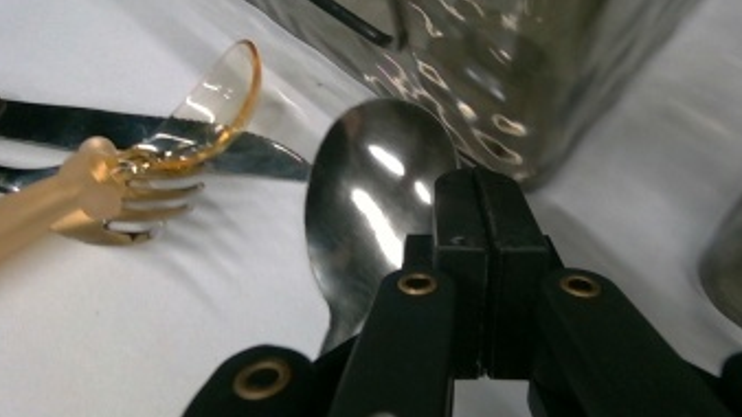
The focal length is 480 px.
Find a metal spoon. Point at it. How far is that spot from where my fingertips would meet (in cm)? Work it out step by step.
Where the fingertips would meet: pixel (461, 199), depth ≈ 11.2 cm
Metal spoon: pixel (369, 198), depth ≈ 9.2 cm
Ahead = object depth − fingertip depth = 9.2 − 11.2 = -2.0 cm
Right of the fingertips ≈ -1.9 cm
Down from the fingertips ≈ -0.1 cm
Straight-line distance = √(ahead² + right² + down²) = √((-2.0)² + (-1.9)² + (-0.1)²) = 2.8 cm
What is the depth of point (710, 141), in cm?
11.8
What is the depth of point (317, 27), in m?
0.126
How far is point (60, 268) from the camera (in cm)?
12.5
